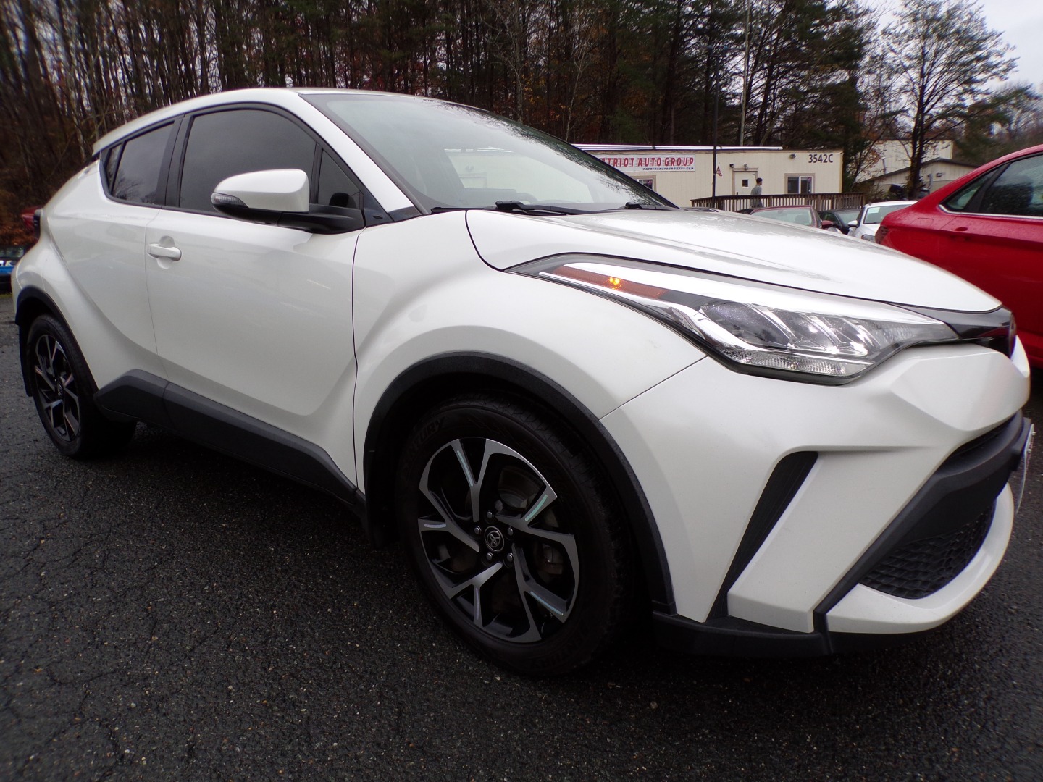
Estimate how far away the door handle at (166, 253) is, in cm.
242.2
